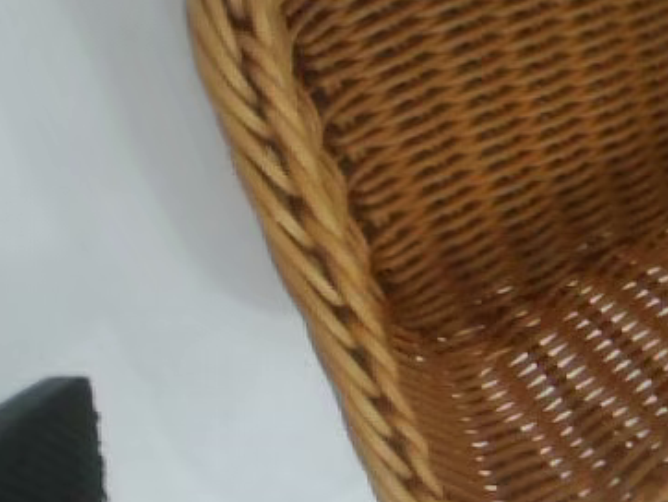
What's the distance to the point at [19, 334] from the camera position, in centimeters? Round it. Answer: 25 centimeters
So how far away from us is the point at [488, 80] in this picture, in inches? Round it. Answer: 11 inches
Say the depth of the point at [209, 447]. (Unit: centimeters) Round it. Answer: 28 centimeters
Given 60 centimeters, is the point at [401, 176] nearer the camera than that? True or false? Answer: True
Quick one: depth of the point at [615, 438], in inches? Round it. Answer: 10 inches
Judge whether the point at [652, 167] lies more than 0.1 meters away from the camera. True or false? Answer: True
